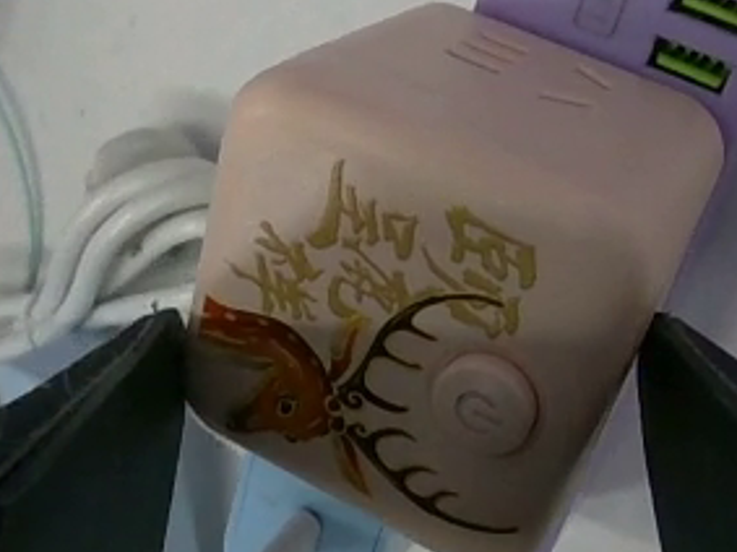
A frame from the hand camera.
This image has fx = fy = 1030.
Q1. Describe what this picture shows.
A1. A pale pink-beige cube decorated with a deer and gold writing sits between two dark gripper fingers, with a coiled white cable, a purple device with green USB ports and a light blue object around it.

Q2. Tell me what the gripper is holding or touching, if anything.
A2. The gripper has its dark fingers on either side of a pale pink-beige cube with a deer design and a power button.

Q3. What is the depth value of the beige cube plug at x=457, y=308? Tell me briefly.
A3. The beige cube plug at x=457, y=308 sits about 12.0cm away.

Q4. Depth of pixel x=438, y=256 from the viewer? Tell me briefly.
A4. Somewhere near 11.9cm.

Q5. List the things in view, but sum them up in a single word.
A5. Electronics

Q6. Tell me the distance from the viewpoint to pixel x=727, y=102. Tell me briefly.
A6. The camera is 14.9cm from pixel x=727, y=102.

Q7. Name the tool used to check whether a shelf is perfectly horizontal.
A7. A spirit level

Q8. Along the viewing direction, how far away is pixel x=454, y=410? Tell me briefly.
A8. I'd estimate 12.5cm.

